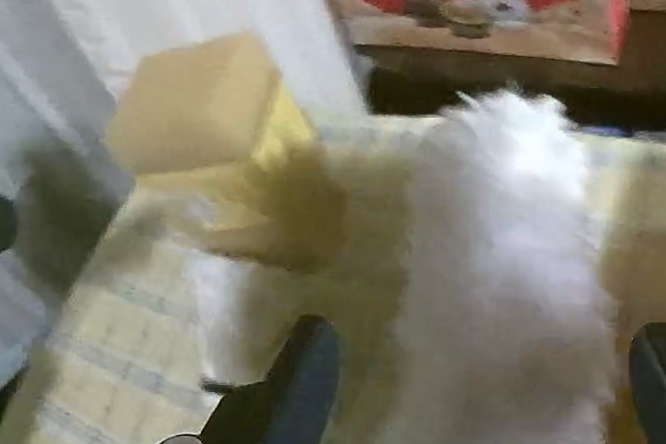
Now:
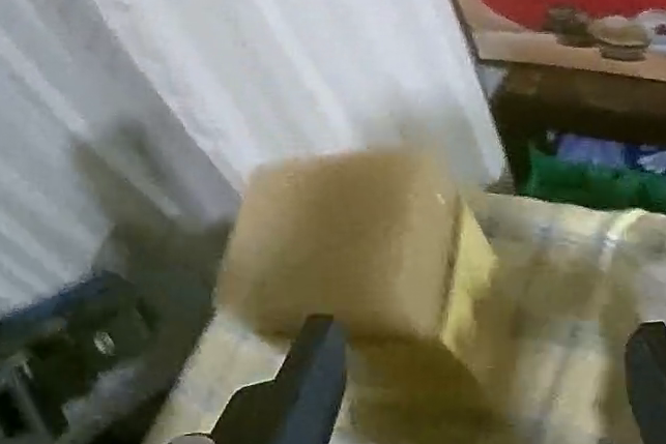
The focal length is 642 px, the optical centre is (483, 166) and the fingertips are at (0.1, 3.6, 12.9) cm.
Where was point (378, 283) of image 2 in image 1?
[210, 113]
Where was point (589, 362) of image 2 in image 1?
[397, 222]
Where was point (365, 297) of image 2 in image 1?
[200, 124]
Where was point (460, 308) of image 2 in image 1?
[273, 144]
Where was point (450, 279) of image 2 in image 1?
[263, 120]
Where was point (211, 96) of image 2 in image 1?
[119, 44]
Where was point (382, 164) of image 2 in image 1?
[218, 43]
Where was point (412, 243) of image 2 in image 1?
[229, 83]
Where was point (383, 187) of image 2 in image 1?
[221, 58]
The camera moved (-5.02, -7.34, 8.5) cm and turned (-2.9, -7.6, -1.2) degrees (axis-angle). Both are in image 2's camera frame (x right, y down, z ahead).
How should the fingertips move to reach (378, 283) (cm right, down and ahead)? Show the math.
Same point in image 1: (210, 113)
Lens distortion: large, but it mostly cancels out here
With the camera's turn undone = (210, 113) rotated by (2.9, 7.6, 1.2) degrees = (306, 79)
Parallax in y = 79 - 283 = -204 px
Pixels from centre = 79 - 166 = -87 px
Depth = (focal length · move down - pixels from centre · move ahead) / parallax = (642 · (-7.34) - (-87) · 8.5) / (-204) = (-4712.28 - (-739.5)) / (-204) = -3972.78 / (-204) = 19.5 cm
Right of the camera = (x - centre x) · depth / focal length = (378 - 483) · 19.5 / 642 = -3.2 cm
Down from the camera = (y - centre y) · depth / focal length = (283 - 166) · 19.5 / 642 = 3.6 cm
From the fingertips = (right, down, depth) - fingertips = (-3.2, 3.6, 19.5) - (0.1, 3.6, 12.9) = (-3.3, 0.0, 6.6) cm
Would the fingertips close on that exact spot? no
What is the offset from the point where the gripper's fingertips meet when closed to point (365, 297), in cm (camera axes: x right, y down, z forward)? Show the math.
Same point in image 1: (200, 124)
Lens distortion: large, but it mostly cancels out here
With the camera's turn undone = (200, 124) rotated by (2.9, 7.6, 1.2) degrees = (297, 89)
Parallax in y = 89 - 297 = -208 px
Pixels from centre = 89 - 166 = -77 px
Depth = (focal length · move down - pixels from centre · move ahead) / parallax = (642 · (-7.34) - (-77) · 8.5) / (-208) = (-4712.28 - (-654.5)) / (-208) = -4057.78 / (-208) = 19.5 cm
Right of the camera ≈ -3.7 cm
Down from the camera ≈ 4.1 cm
From the fingertips = (right, down, depth) - fingertips = (-3.7, 4.1, 19.5) - (0.1, 3.6, 12.9) = (-3.8, 0.5, 6.6) cm
Would the fingertips close on that exact spot? no
